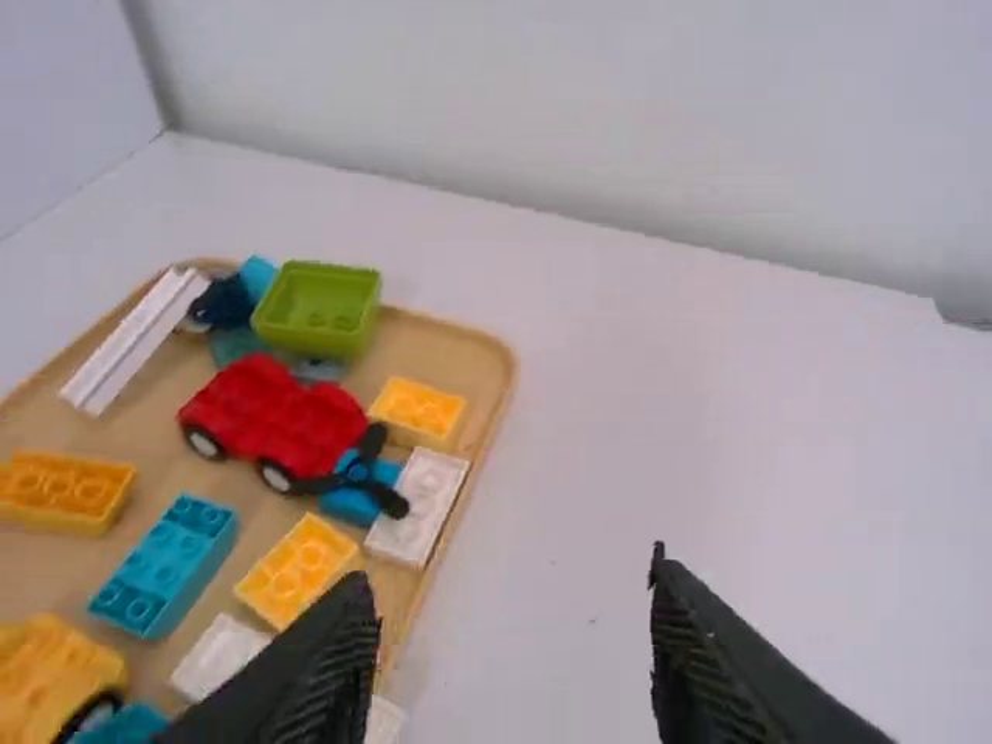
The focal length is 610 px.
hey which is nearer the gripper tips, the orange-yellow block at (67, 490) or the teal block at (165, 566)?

The teal block

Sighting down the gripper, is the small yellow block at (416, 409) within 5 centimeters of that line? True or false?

False

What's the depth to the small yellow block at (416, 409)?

34.3 centimeters

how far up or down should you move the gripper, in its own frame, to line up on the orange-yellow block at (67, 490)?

10.7 centimeters down

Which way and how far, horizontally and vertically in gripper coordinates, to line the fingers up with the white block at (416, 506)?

4.9 centimeters to the left, then 12.5 centimeters down

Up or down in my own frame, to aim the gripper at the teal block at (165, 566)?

Down

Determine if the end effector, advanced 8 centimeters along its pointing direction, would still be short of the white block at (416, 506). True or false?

True

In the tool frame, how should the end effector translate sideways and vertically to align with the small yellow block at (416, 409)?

5.3 centimeters to the left, then 9.5 centimeters down

